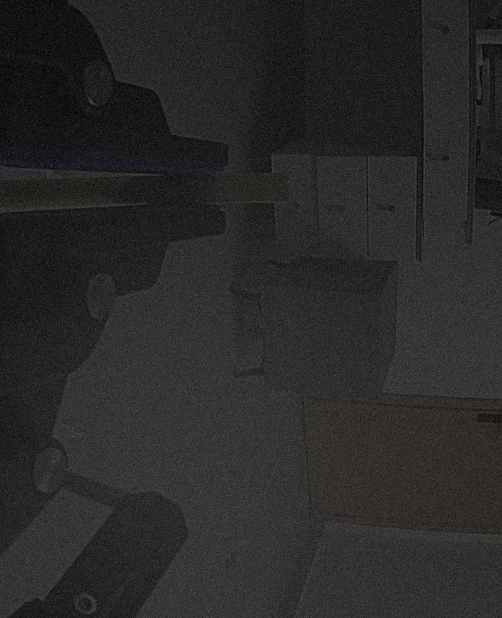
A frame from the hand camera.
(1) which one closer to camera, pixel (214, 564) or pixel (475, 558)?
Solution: pixel (214, 564)
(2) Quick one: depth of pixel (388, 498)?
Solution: 9.2 feet
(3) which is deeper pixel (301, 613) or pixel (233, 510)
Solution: pixel (301, 613)
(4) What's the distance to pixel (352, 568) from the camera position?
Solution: 9.0 feet
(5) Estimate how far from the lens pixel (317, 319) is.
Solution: 5.5 feet
